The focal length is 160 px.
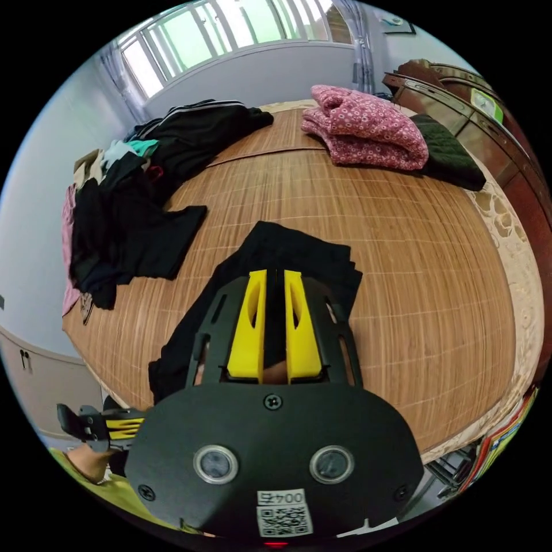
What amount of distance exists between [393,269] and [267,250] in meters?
0.223

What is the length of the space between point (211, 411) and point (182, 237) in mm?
397

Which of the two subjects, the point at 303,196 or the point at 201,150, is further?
the point at 201,150

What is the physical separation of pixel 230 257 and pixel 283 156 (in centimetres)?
37.9

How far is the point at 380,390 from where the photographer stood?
0.571 ft

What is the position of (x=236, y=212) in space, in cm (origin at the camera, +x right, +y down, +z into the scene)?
(-9.6, -16.3, 35.5)

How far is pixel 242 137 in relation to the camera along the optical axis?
1.754 ft

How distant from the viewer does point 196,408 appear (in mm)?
40

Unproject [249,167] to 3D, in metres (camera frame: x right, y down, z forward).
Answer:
(-0.084, -0.351, 0.421)

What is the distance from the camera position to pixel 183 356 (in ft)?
0.748

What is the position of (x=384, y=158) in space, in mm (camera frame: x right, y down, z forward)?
(286, -323, 292)

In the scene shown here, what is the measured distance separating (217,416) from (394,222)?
388 mm

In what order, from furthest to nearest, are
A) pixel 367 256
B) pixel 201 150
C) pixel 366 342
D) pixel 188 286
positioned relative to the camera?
1. pixel 201 150
2. pixel 188 286
3. pixel 367 256
4. pixel 366 342

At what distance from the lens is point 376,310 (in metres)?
0.221

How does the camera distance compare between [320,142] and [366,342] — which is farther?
[320,142]

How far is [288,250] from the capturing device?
25.5 centimetres

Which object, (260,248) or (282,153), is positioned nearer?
(260,248)

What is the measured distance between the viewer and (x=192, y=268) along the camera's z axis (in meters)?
0.323

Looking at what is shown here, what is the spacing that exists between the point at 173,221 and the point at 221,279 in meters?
0.272

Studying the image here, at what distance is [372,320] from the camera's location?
217mm

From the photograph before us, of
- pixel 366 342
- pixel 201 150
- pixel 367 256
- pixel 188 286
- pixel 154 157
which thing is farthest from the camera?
pixel 201 150

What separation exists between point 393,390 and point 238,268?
31.9cm

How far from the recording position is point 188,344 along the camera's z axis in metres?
0.238
